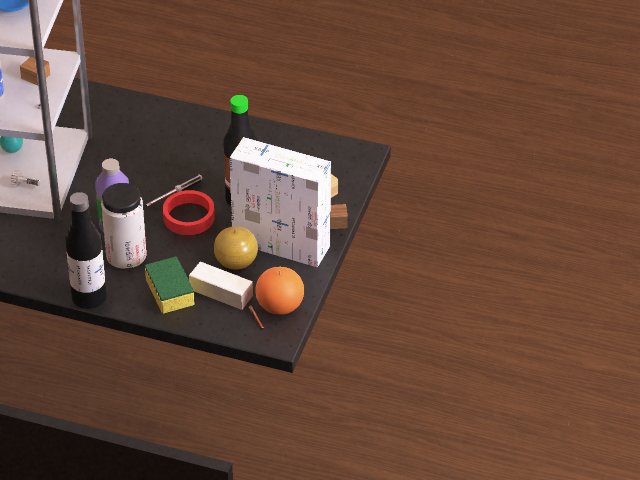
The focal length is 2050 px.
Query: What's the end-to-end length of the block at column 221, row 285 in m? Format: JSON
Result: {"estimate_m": 0.11}
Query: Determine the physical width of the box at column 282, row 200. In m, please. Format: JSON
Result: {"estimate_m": 0.17}
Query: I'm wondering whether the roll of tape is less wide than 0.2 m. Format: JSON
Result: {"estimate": true}
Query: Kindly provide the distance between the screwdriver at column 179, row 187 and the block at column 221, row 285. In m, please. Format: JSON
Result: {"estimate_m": 0.29}
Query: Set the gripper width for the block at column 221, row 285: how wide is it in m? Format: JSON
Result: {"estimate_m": 0.05}
